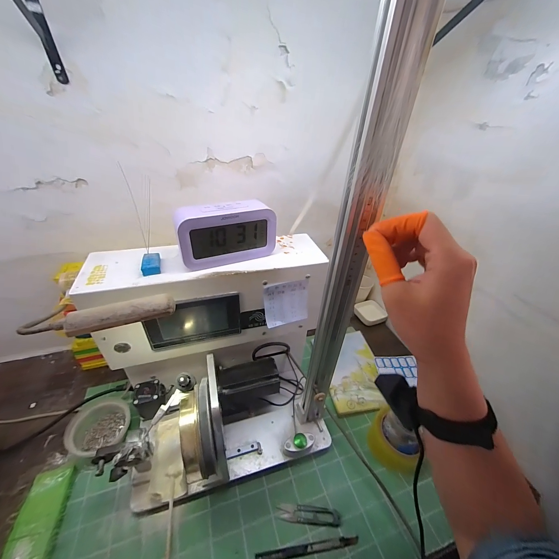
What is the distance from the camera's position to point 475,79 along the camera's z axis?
0.47 meters

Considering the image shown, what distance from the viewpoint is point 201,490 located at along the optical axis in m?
0.41

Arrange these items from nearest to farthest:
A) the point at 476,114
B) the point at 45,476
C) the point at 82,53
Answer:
the point at 82,53, the point at 45,476, the point at 476,114

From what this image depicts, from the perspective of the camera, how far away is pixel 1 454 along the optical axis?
0.45m

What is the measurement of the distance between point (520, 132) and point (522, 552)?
57.0 centimetres

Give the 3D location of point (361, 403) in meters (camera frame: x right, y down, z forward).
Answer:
(0.176, 0.267, 0.546)

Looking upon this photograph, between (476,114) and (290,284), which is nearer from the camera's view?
(290,284)

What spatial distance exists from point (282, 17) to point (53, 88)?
0.38 meters

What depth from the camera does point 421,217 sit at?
0.22 meters

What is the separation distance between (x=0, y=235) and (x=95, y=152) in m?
0.28

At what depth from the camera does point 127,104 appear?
0.42 meters

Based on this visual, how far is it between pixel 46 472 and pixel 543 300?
899mm

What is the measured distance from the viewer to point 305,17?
1.395 ft

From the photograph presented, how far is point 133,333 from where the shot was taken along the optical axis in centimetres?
37.4

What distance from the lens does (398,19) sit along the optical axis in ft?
0.57

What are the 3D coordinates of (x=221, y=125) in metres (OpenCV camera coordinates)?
(-0.112, -0.298, 0.492)

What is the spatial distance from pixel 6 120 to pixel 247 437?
2.384 feet

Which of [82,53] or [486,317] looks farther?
[486,317]

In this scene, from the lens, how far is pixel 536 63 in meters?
0.39

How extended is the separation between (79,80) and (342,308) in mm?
523

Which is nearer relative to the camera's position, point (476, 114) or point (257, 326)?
point (257, 326)

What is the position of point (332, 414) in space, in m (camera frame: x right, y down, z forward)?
(0.108, 0.274, 0.514)

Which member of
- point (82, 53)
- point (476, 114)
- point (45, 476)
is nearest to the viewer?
point (82, 53)
